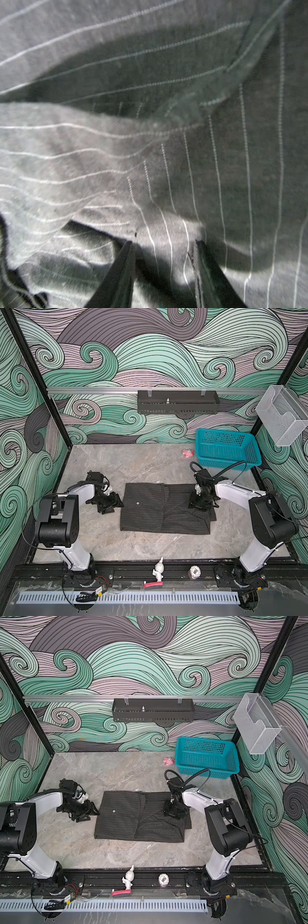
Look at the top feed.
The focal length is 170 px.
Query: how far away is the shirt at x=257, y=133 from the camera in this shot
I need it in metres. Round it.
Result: 0.07 metres from the camera.
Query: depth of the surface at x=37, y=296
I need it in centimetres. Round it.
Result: That's 18 centimetres.
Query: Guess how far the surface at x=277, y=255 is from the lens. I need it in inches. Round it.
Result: 3 inches, roughly.
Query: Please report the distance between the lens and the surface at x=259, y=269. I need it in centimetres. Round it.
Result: Somewhere near 9 centimetres.
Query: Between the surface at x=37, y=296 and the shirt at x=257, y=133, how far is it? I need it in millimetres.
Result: Approximately 238 millimetres.
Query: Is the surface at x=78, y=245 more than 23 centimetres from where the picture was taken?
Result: no
